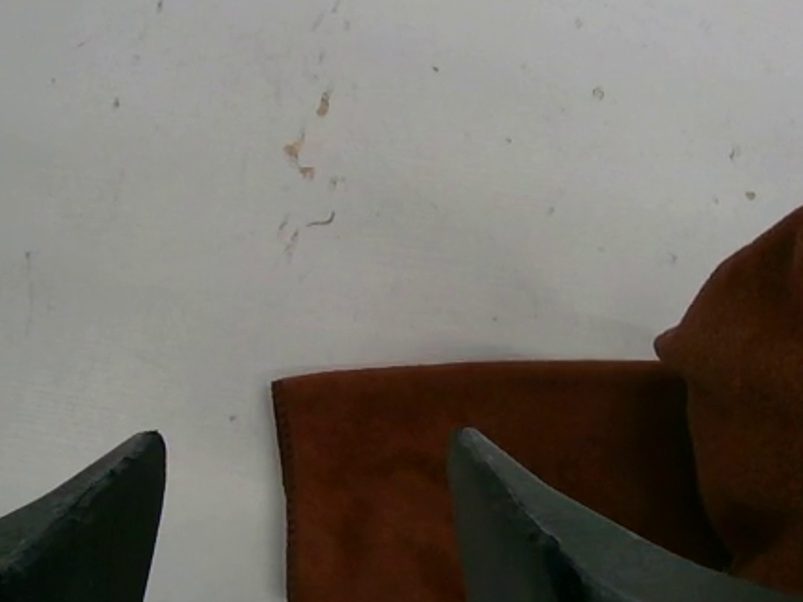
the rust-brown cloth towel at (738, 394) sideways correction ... right by 12 cm
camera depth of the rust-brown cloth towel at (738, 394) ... 21 cm
